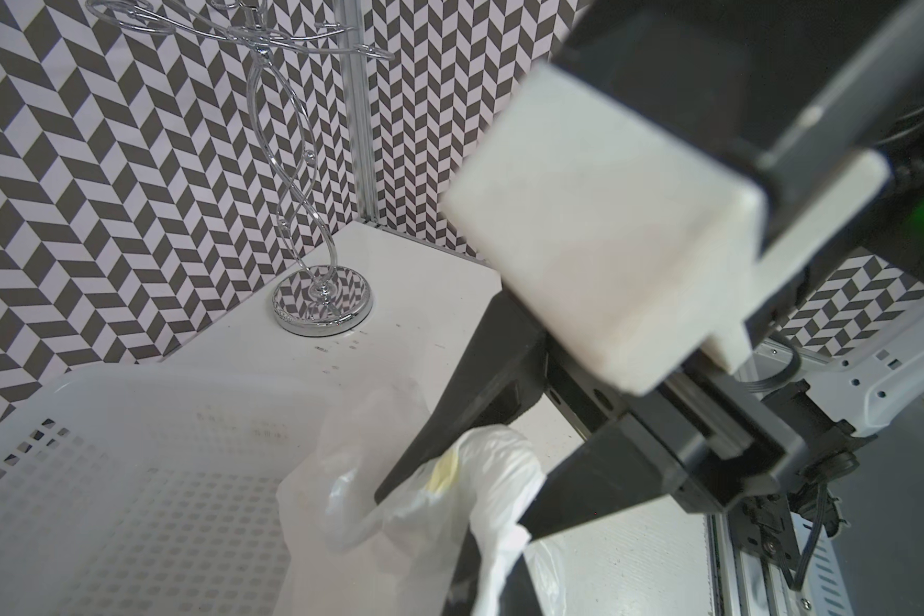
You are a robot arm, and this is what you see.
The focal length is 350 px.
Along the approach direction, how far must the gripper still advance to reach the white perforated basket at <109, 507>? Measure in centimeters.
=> Around 16.6 centimeters to go.
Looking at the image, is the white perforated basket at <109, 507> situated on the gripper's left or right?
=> Going by the photo, left.
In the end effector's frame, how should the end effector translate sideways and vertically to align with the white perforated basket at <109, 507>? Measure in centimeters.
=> It's 35.1 centimeters to the left and 22.1 centimeters down.
